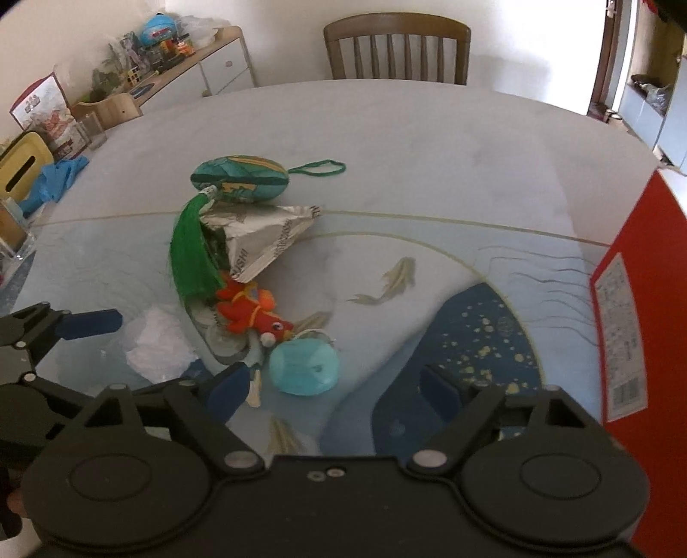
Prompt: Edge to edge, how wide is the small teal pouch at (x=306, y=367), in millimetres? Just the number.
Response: 39

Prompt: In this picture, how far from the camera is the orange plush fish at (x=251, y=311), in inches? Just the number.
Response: 7.1

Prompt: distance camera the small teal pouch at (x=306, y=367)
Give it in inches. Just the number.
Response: 6.4

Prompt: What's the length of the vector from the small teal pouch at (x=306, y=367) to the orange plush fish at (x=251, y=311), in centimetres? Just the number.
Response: 4.6

